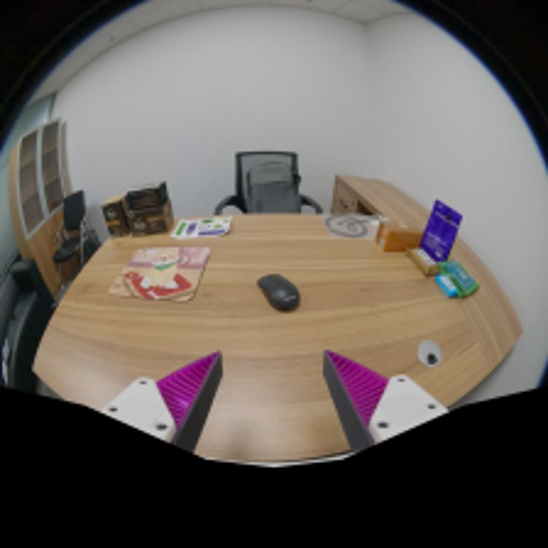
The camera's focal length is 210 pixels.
How far does the surface at (260, 111) sit from the surface at (184, 331) in m? Roughly is fine.
Answer:
About 1.7 metres.
How far does the surface at (353, 140) sit from the surface at (399, 282) in m? Roughly is fine.
Answer:
About 1.6 metres.
How far does the surface at (245, 187) sit from the surface at (155, 346) in m? Roughly is fine.
Answer:
About 1.2 metres.
Looking at this photo, what's the depth of the surface at (353, 140) in m? Roughly is fine.
Answer:
About 1.5 metres.
